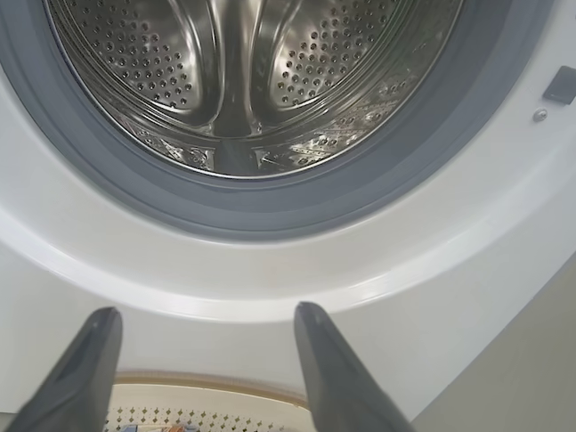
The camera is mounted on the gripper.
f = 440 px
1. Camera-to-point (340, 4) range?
0.545 metres.
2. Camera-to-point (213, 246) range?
0.343 metres.
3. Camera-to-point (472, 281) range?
0.392 metres.
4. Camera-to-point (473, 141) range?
0.325 metres.
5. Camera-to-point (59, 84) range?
0.247 metres.
